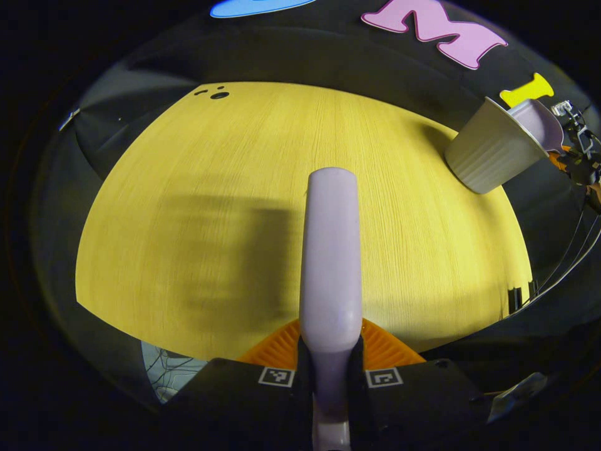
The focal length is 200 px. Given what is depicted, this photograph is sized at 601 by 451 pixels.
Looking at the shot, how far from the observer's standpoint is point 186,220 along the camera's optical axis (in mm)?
242

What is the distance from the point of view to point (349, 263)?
4.30 inches

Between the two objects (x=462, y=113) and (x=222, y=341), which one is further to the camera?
(x=462, y=113)

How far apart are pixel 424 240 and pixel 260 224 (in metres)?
0.24

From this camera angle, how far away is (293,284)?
0.717ft

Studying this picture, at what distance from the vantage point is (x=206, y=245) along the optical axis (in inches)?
9.02

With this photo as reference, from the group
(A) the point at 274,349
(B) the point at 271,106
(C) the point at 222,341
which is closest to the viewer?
(A) the point at 274,349

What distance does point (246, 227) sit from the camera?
0.25 metres

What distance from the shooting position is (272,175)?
11.36 inches

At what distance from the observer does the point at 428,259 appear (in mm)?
252

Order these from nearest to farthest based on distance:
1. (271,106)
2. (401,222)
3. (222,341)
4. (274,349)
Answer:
(274,349), (222,341), (401,222), (271,106)

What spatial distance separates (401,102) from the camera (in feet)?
1.51

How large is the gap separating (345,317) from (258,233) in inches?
6.78

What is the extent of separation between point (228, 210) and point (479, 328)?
46.5 cm

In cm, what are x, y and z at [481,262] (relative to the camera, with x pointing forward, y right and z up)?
(25.9, 34.1, -7.9)

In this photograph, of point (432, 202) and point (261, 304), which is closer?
point (261, 304)

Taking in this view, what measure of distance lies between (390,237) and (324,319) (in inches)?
8.11

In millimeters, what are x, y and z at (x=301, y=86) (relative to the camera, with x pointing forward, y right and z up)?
(461, -16, 470)

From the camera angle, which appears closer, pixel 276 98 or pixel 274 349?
pixel 274 349

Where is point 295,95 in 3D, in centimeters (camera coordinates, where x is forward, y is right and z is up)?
(42.5, -2.9, 38.7)

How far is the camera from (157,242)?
22.1 centimetres

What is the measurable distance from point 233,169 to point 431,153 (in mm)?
444

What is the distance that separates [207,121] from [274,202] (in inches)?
11.13
